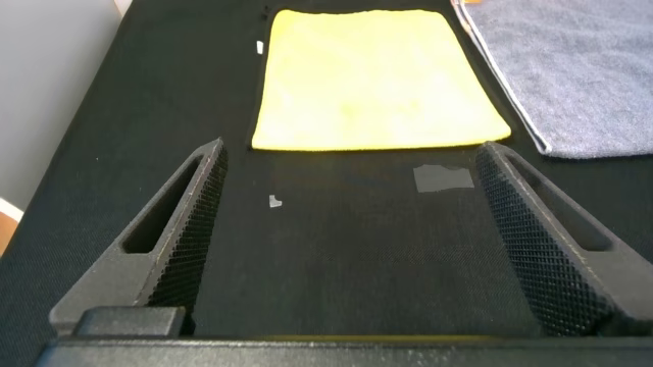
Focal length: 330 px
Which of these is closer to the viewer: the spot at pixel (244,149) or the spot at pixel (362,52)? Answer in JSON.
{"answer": "spot at pixel (244,149)"}
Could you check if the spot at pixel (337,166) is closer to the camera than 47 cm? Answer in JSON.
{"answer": true}
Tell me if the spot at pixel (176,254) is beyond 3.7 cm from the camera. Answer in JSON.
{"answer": true}
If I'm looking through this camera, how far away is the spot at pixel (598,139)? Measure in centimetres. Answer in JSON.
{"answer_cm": 36.6}
